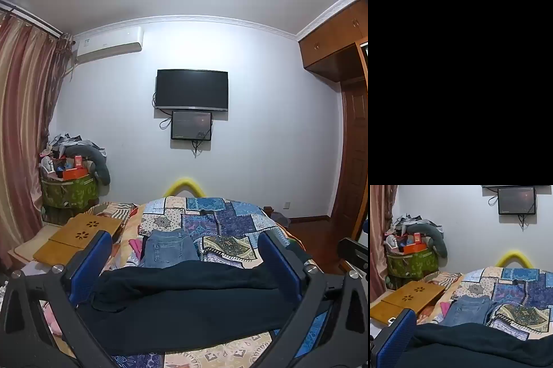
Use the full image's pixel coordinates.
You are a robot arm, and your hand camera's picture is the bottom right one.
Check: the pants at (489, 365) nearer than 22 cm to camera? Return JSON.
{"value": false}
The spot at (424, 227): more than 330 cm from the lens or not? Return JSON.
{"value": false}
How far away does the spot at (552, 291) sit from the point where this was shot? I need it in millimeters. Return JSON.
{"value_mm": 789}
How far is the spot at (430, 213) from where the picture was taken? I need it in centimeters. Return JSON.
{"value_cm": 201}
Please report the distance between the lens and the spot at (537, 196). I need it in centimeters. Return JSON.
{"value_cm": 140}
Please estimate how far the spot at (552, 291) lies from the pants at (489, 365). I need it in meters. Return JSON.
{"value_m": 0.63}
